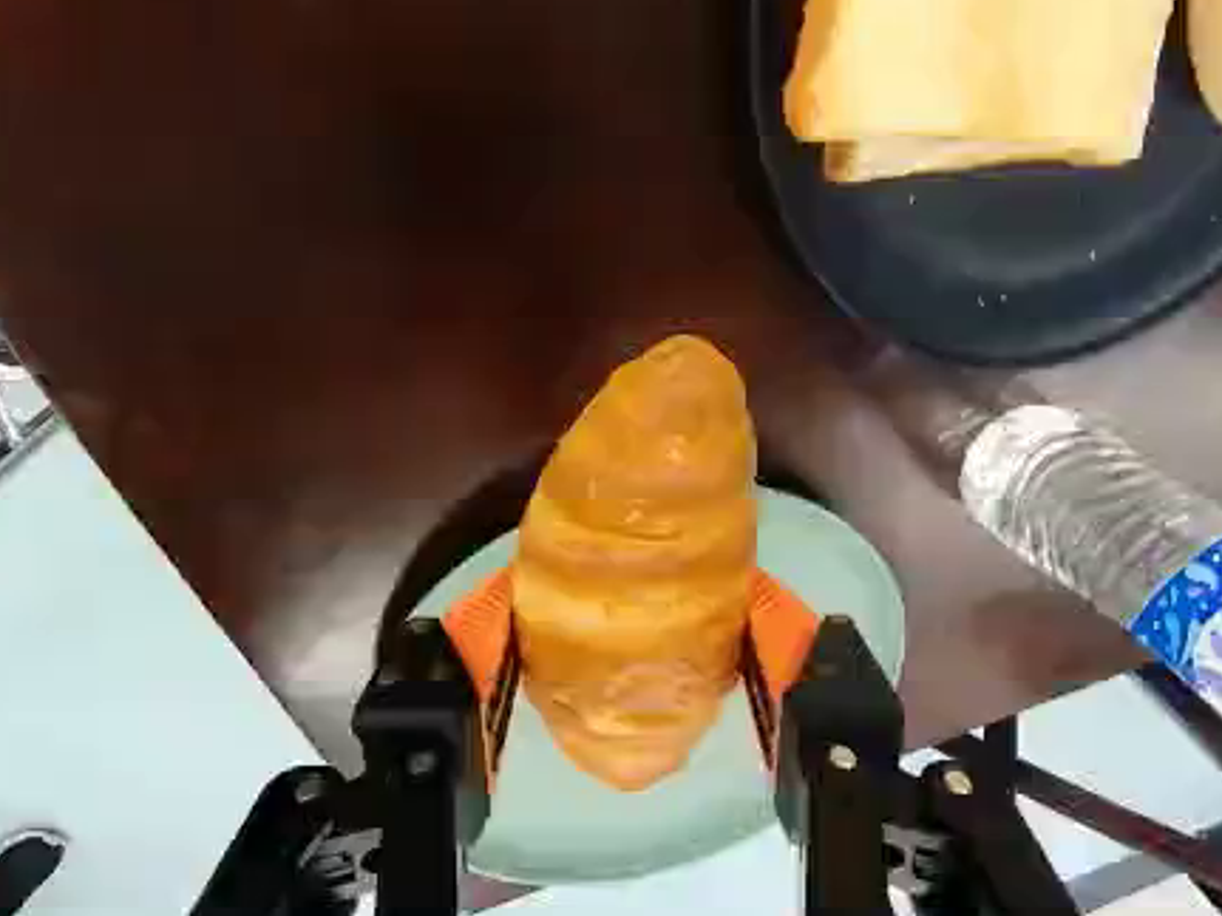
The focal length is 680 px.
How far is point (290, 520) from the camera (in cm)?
25.5
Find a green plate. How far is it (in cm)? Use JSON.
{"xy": [557, 826], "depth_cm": 35.4}
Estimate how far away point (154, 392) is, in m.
0.223
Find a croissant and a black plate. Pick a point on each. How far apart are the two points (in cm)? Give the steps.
Croissant: pixel (639, 523), depth ≈ 15.1 cm
Black plate: pixel (1036, 265), depth ≈ 26.4 cm
Gap in the image plane ≈ 18.2 cm
Depth gap = 26.4 − 15.1 = 11.3 cm
Distance = √(gap in the image plane² + depth gap²) = √(18.2² + 11.3²) = 21.4 cm
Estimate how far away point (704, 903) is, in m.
1.915
